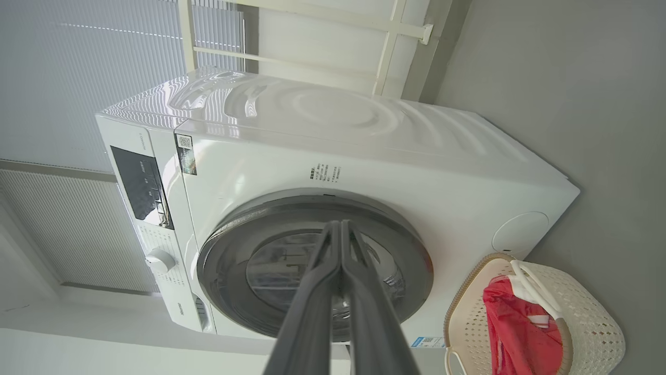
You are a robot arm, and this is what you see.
Query: Camera-to-spot at pixel [173, 55] range? Use centimetres. Reply in plain English.
Result: Roughly 122.1 centimetres from the viewpoint.
Query: Camera-to-door at [234, 245] range? Use centimetres. Reply in plain English.
Result: Estimated at 45.9 centimetres.
Query: Give the depth of the spot at pixel [492, 291] relative to the camera. Use centimetres. Reply in plain English.
Result: Roughly 43.9 centimetres.
Query: am i right that the spot at pixel [68, 110] is further from camera than the spot at pixel [350, 144]
(yes/no)
Result: Yes
